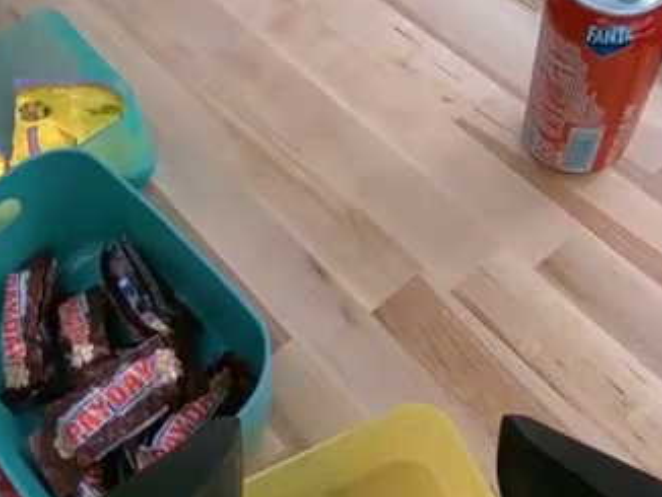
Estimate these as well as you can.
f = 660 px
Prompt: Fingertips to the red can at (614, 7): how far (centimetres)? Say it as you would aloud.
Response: Twenty-nine centimetres

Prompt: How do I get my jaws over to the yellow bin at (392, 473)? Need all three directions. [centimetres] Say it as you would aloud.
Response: Three centimetres right; fourteen centimetres down; twenty-one centimetres forward

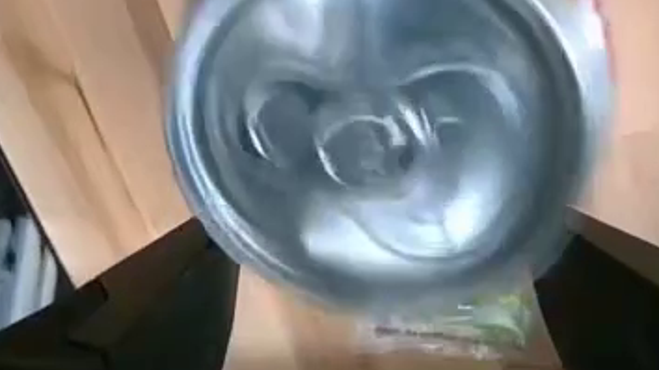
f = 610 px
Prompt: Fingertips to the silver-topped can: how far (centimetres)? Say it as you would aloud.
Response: Four centimetres

